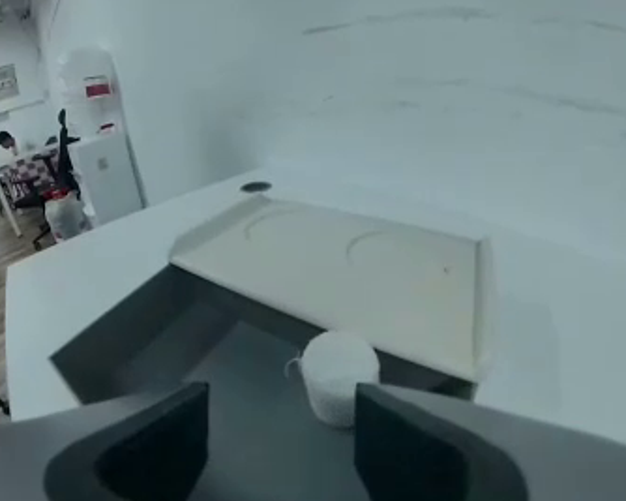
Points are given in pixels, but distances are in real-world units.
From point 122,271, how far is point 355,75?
0.469 metres

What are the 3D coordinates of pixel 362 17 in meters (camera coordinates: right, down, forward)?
(0.090, -0.375, 0.383)

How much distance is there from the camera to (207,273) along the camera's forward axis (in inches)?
7.49

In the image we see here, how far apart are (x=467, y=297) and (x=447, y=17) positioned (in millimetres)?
395

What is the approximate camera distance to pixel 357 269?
0.188 meters

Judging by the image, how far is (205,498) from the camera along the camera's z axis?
11.5 centimetres

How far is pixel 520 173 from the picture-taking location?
349mm

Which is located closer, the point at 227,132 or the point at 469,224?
the point at 469,224

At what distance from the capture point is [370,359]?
0.130 metres

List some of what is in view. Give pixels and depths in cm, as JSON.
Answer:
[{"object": "cup", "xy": [338, 374], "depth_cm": 13.1}]

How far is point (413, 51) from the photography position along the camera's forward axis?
0.367 m

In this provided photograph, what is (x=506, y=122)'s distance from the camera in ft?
1.093

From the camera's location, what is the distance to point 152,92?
869mm

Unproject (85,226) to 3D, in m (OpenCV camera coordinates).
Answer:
(-1.558, -0.170, 1.574)

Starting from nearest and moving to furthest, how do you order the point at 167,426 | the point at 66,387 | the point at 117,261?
the point at 167,426
the point at 66,387
the point at 117,261

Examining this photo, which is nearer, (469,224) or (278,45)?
(469,224)

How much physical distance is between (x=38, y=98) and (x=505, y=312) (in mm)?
5295

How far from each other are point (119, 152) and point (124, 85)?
33.2 centimetres
